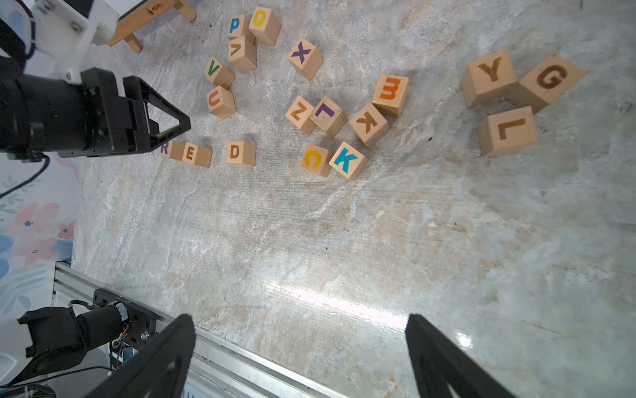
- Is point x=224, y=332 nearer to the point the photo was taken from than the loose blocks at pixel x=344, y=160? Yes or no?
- No
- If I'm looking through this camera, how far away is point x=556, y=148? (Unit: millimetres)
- 202 mm
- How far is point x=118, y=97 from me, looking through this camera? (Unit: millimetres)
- 198 mm
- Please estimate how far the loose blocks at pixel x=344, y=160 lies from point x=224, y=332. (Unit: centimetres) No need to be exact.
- 30 cm
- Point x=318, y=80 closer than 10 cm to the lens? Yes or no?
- No
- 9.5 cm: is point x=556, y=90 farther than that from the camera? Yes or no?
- Yes
